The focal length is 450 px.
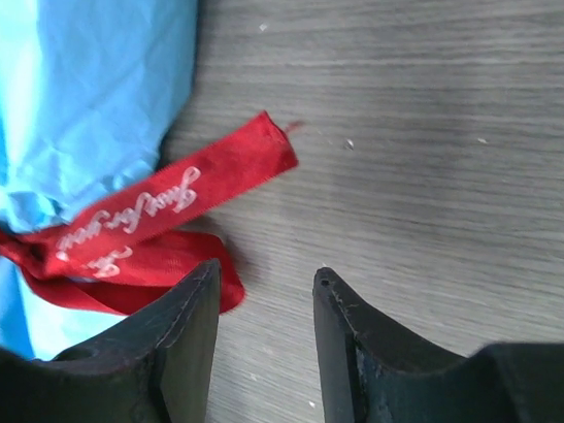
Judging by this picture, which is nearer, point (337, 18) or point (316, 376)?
point (337, 18)

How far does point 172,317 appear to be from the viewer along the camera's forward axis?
0.096m

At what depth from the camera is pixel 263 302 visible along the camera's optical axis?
0.212 meters

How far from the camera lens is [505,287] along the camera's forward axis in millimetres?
152

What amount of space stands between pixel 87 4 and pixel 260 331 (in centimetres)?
15.6

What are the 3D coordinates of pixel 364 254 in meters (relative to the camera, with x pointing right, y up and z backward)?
(0.032, -0.017, -0.176)

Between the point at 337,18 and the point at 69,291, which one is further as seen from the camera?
the point at 69,291

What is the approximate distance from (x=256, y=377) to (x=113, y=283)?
0.295 ft

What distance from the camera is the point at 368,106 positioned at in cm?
15.8

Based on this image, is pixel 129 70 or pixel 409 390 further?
pixel 129 70

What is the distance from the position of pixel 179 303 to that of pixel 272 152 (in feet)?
0.298

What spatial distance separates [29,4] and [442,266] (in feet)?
0.508

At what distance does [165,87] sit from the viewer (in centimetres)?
16.8

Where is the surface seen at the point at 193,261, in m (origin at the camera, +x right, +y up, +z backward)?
(-0.039, -0.022, -0.196)

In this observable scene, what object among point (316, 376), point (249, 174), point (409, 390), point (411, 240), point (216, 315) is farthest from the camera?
point (316, 376)

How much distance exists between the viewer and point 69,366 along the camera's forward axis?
0.199ft

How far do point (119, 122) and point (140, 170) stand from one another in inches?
1.33

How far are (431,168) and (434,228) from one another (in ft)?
0.071

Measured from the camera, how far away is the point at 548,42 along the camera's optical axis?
0.126 metres

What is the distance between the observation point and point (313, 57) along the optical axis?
0.162 meters

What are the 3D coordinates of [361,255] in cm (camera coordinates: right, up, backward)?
(3.1, -1.7, -17.7)

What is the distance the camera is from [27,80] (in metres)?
0.136

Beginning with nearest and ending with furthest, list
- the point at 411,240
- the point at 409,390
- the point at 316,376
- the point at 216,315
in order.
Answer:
the point at 409,390
the point at 216,315
the point at 411,240
the point at 316,376
